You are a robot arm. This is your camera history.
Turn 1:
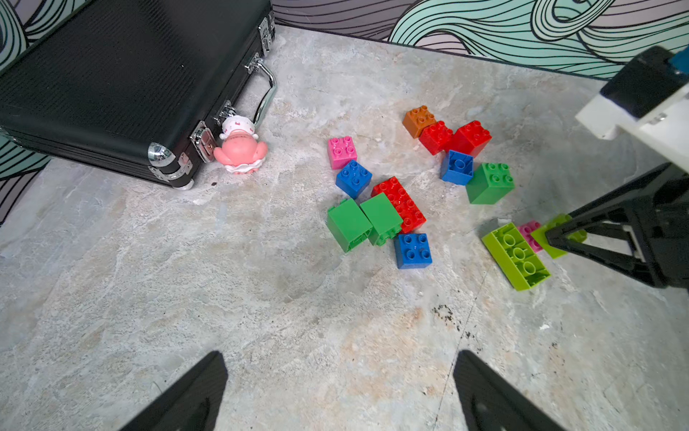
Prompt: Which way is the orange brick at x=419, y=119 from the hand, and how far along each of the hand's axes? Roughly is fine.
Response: It's 110 mm to the right, 53 mm up and 295 mm forward.

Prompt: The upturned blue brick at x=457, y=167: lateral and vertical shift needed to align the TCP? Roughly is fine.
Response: 148 mm to the right and 5 mm up.

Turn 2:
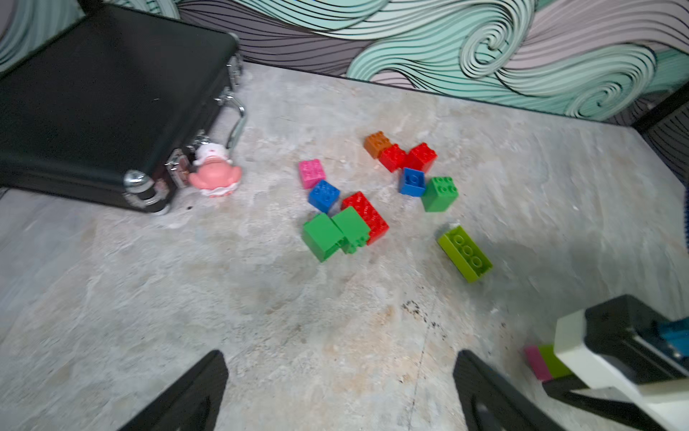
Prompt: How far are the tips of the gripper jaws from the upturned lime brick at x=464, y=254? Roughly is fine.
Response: approx 268 mm

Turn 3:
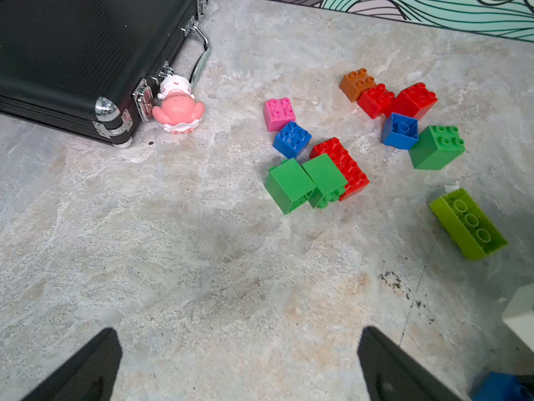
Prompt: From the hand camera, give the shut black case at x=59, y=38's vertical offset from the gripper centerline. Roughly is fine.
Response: 102 mm up relative to the gripper axis.

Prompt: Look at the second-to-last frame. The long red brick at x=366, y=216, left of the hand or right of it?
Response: Right, I think.

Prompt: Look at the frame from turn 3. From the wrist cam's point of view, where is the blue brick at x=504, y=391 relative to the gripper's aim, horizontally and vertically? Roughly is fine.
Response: Shift 208 mm to the right and 132 mm down.

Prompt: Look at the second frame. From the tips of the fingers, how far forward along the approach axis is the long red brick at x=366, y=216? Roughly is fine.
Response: Around 217 mm to go.

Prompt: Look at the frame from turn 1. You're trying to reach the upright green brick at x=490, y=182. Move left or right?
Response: I'm going with right.

